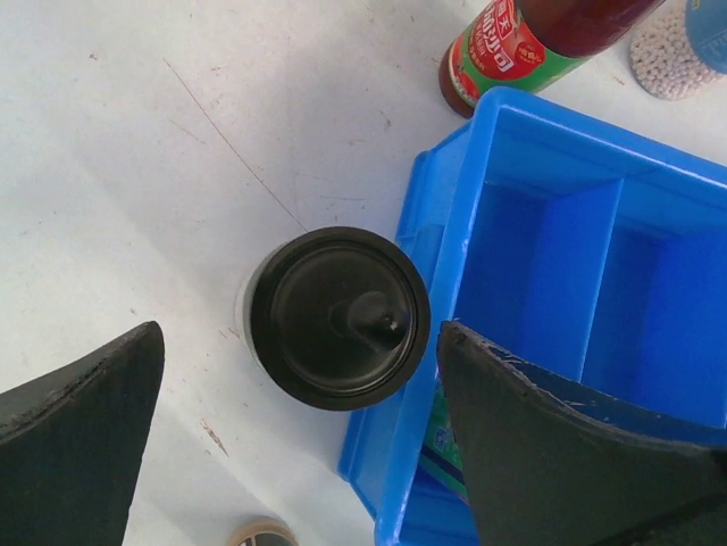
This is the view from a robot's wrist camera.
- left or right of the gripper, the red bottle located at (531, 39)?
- Right.
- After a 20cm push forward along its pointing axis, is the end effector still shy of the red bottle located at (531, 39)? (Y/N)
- N
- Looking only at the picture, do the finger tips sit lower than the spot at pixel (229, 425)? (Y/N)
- N.
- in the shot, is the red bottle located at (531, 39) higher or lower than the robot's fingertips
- Higher.
